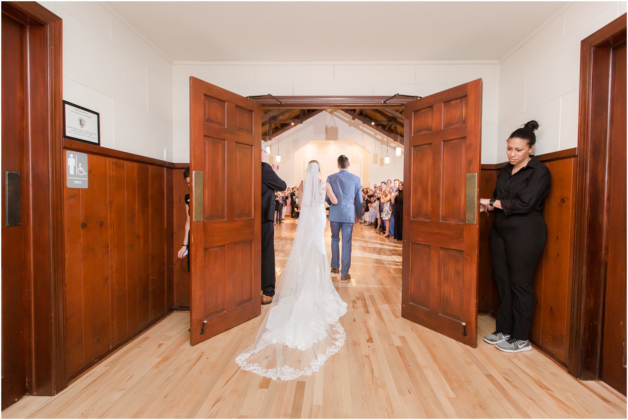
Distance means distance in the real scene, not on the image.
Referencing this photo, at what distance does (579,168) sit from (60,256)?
3.23 m

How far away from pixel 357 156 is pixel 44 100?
42.0ft

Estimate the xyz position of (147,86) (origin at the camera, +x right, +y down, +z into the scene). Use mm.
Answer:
(-1462, -1088, 2621)

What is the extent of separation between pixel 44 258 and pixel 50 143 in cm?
65

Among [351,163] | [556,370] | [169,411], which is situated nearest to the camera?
[169,411]

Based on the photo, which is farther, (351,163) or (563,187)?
(351,163)

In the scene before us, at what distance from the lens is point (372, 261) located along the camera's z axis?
523 cm

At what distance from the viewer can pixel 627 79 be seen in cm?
166

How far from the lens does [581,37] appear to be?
1.99 meters

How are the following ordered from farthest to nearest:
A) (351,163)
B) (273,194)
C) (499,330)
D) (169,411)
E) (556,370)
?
(351,163) > (273,194) > (499,330) > (556,370) > (169,411)

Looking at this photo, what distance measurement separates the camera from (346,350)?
223 centimetres

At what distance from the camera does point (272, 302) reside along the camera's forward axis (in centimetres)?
303

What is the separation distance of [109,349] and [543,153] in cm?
357

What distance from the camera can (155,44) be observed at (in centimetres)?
269

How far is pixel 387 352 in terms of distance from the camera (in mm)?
2207

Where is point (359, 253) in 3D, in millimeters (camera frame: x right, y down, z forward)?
(908, 866, 5980)

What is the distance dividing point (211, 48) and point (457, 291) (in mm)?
3038

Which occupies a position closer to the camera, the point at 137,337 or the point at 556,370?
the point at 556,370

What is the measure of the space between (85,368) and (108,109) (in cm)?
177

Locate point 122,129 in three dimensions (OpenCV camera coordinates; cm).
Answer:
(-147, -62, 229)

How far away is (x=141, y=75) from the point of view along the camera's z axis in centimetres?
253

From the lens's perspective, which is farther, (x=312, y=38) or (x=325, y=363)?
(x=312, y=38)

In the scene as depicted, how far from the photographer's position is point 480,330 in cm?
263
